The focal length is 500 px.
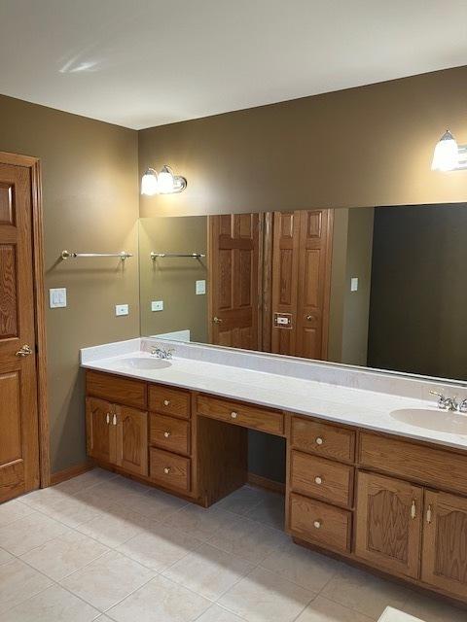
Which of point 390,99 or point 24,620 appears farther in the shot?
point 390,99

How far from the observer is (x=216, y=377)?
2969 millimetres

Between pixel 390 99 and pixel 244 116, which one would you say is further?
pixel 244 116

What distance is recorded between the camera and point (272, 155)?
297cm

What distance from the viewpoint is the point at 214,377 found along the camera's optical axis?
297 cm

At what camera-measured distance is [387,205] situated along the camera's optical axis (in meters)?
2.61

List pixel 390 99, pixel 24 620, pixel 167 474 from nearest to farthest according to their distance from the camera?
pixel 24 620 < pixel 390 99 < pixel 167 474

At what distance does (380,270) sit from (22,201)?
83.6 inches

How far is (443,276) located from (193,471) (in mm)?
1753

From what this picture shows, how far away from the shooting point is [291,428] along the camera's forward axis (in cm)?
244

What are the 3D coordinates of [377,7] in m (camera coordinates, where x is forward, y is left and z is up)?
(1.80, -0.52, 1.10)

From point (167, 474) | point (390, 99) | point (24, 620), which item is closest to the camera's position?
point (24, 620)

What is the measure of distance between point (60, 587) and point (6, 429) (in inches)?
43.1

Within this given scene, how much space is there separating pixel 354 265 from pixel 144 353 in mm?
1728

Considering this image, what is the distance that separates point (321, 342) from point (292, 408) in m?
0.60

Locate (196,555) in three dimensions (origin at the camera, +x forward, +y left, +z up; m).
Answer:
(2.51, 0.19, -1.24)

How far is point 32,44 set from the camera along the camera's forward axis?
2.11m

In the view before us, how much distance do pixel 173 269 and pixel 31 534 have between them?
1864mm

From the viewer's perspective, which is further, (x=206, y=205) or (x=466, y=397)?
(x=206, y=205)

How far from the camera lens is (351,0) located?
68.6 inches

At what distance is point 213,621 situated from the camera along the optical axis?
206cm

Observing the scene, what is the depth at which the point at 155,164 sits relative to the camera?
3531 millimetres

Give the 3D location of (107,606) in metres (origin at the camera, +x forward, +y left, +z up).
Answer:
(2.14, 0.54, -1.28)
